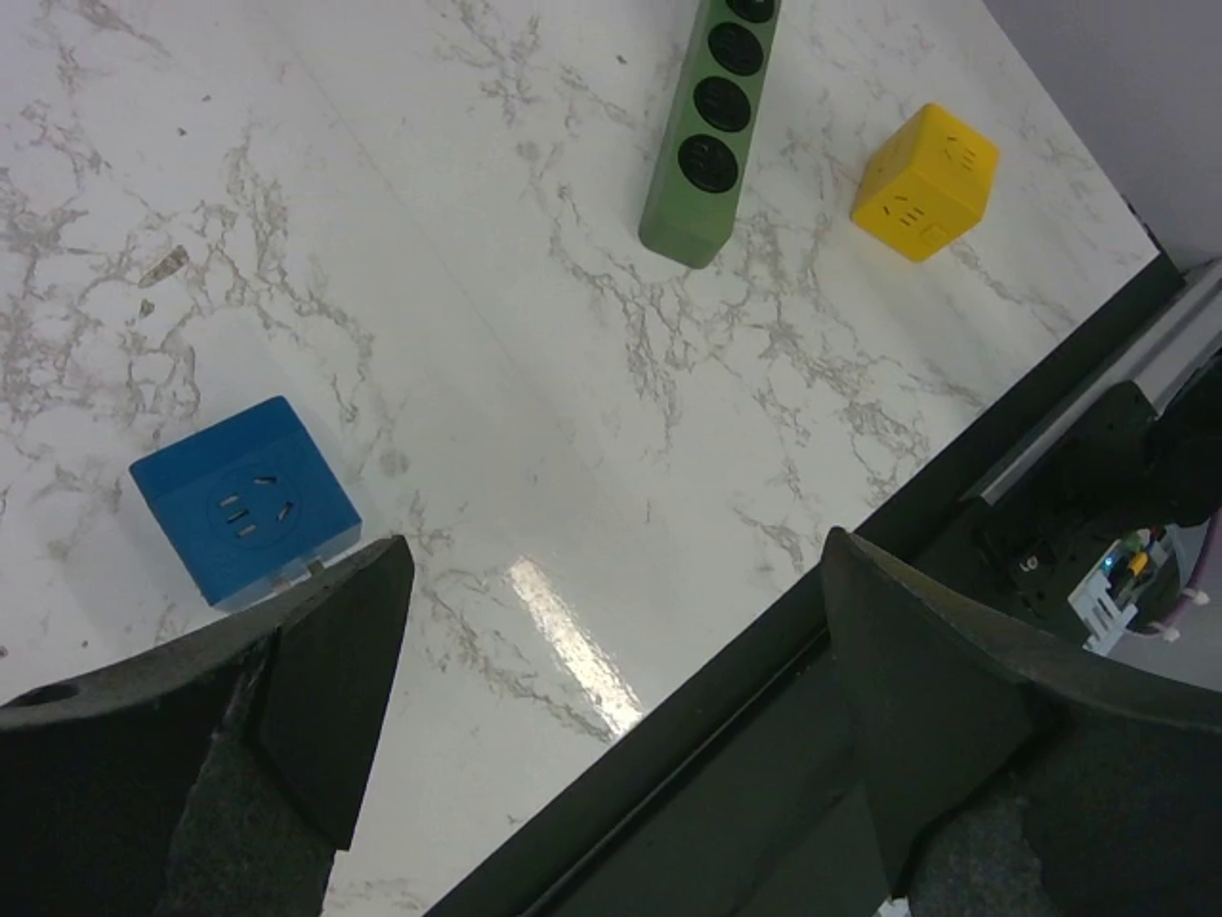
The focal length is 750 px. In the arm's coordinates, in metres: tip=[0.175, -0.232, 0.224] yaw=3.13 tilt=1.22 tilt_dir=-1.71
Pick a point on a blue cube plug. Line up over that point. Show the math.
Blue cube plug: pixel (249, 501)
Spot straight below the gripper: (463, 639)
Error right in the image ≈ -0.088 m
Error up in the image ≈ 0.042 m
Image right, in the arm's axes = (cos(yaw), sin(yaw)) = (cos(3.13), sin(3.13)) = (-1.000, 0.012)
Image up, in the arm's axes = (-sin(yaw), cos(yaw)) = (-0.012, -1.000)
Move = error right × image right + error up × image up = -0.088 × (-1.000, 0.012) + 0.042 × (-0.012, -1.000) = (0.087, -0.043) m
Goal = tip + move = (0.175, -0.232) + (0.087, -0.043) = (0.262, -0.275) m
Distance to move = √(0.087² + (-0.043)²) = 0.097 m
Lined up already (within 0.02 m)? 0.097 ≥ 0.02, so no
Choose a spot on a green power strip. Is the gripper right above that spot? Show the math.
Green power strip: pixel (707, 144)
Spot straight below the gripper: (463, 639)
Error right in the image ≈ 0.113 m
Error up in the image ≈ 0.272 m
Image right, in the arm's axes = (cos(yaw), sin(yaw)) = (cos(3.13), sin(3.13)) = (-1.000, 0.012)
Image up, in the arm's axes = (-sin(yaw), cos(yaw)) = (-0.012, -1.000)
Move = error right × image right + error up × image up = 0.113 × (-1.000, 0.012) + 0.272 × (-0.012, -1.000) = (-0.116, -0.271) m
Goal = tip + move = (0.175, -0.232) + (-0.116, -0.271) = (0.059, -0.503) m
Distance to move = √((-0.116)² + (-0.271)²) = 0.295 m
Lined up (within 0.02 m)? 0.295 ≥ 0.02, so no
